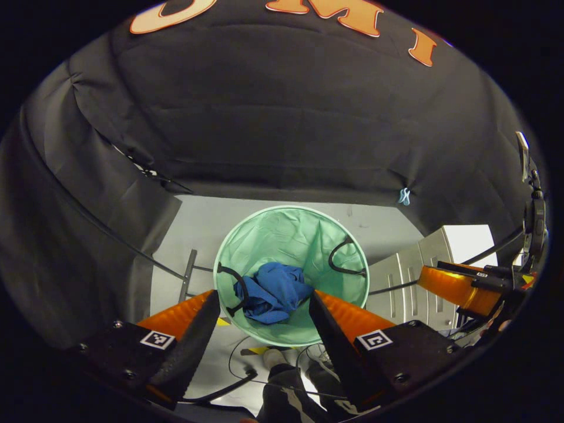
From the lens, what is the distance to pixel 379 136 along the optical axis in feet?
2.267

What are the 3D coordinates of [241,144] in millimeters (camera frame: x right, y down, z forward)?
(-157, -299, 685)

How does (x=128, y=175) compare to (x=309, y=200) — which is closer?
(x=128, y=175)

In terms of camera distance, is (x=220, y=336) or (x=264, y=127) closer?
(x=220, y=336)

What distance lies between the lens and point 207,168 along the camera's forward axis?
77.0 cm

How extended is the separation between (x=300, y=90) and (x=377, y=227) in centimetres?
94.0

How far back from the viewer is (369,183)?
0.980 meters

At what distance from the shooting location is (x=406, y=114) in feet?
1.844

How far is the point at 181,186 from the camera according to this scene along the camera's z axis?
0.842m

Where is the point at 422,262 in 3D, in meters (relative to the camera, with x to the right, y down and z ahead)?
(0.428, 0.171, 0.431)

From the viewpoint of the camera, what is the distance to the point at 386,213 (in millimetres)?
1121

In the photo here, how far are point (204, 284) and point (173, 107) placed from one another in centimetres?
79.8

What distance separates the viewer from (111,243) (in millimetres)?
530

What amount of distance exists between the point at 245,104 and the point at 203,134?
20.9 centimetres

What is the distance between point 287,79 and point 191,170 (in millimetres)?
595

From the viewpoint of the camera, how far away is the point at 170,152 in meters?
0.649

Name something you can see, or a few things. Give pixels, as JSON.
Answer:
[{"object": "crumpled blue garment", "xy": [272, 291]}, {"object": "green laundry hamper", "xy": [268, 235]}]

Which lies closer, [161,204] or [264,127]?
[264,127]
